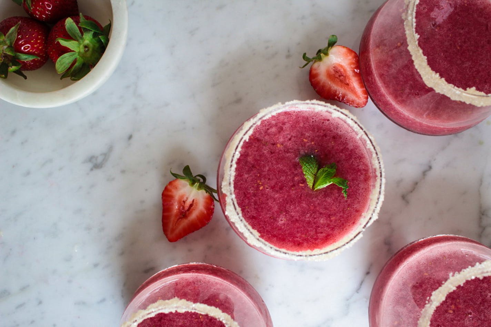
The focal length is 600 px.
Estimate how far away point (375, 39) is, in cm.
34.3
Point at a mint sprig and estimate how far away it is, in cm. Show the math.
Location: (321, 174)
Edge pixels: (298, 160), (347, 190)
Size in the image = √((347 - 298)² + (190 - 160)²) = 57 px
Actual size ≈ 3.1 cm
Depth = focal length × actual size / size in the image = 600 × 3.1 / 57 = 32.6 cm
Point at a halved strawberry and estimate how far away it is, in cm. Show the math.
Location: (186, 204)
Edge pixels: (172, 241), (196, 175)
Size in the image = √((196 - 172)² + (241 - 175)²) = 70 px
Actual size ≈ 4.3 cm
Depth = focal length × actual size / size in the image = 600 × 4.3 / 70 = 36.9 cm
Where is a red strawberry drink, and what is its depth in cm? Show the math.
Location: (287, 186)
Edge pixels: (219, 196), (381, 164)
Size in the image = √((381 - 219)² + (196 - 164)²) = 165 px
Actual size ≈ 9.2 cm
Depth = focal length × actual size / size in the image = 600 × 9.2 / 165 = 33.5 cm
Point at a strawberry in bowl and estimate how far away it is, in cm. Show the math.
Location: (77, 45)
Edge pixels: (58, 73), (94, 19)
Size in the image = √((94 - 58)² + (73 - 19)²) = 65 px
Actual size ≈ 3.7 cm
Depth = focal length × actual size / size in the image = 600 × 3.7 / 65 = 34.2 cm
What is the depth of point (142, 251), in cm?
38.2
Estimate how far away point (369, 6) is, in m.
0.384
